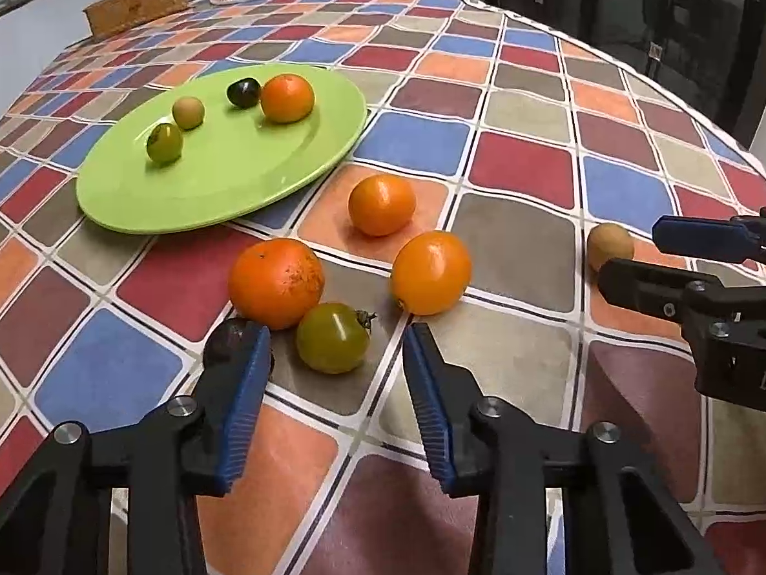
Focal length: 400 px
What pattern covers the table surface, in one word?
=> Checked
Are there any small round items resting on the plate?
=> Yes, there are.
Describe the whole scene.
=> A table covered in multicoloured squares holds a green plate with a few small round items on it, in orange, black, tan and green. More small orange, green, dark and tan items lie on the table in front of the plate. Black gripper fingers with blue pads reach in from the bottom, and another black gripper is visible at the right.
